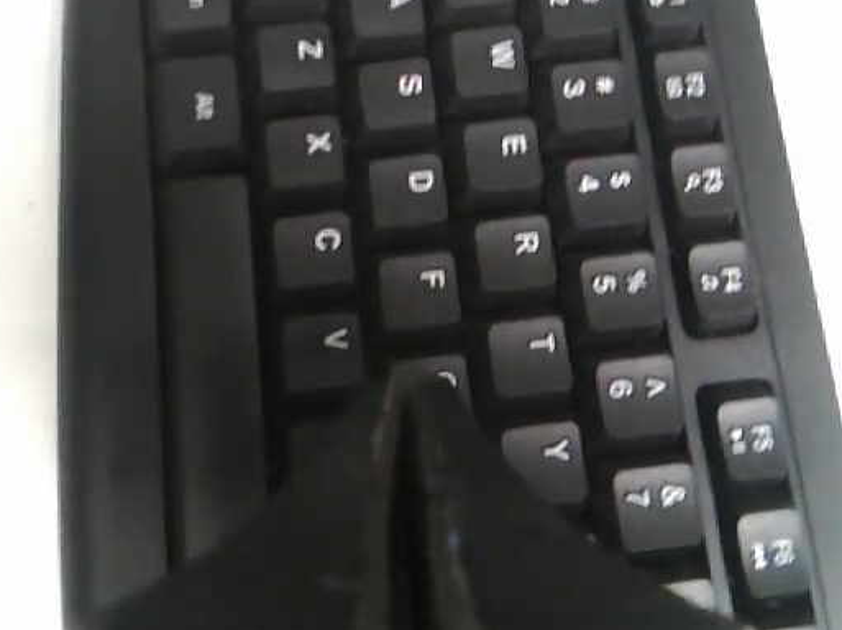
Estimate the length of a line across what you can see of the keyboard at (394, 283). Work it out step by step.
Actual size ≈ 14.4 cm
Endpoints: (61, 283), (809, 283)
Size in the image = 809 - 61 = 748 px
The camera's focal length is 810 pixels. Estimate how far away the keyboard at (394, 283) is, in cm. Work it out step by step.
Depth = focal length · actual size / size in the image = 810 · 14.4 / 748 = 15.6 cm
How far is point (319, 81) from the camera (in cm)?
15.9
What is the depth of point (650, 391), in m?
0.149
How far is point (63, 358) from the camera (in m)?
0.155
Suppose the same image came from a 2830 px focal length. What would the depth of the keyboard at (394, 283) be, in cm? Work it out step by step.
Depth = focal length · actual size / size in the image = 2830 · 14.4 / 748 = 54.5 cm
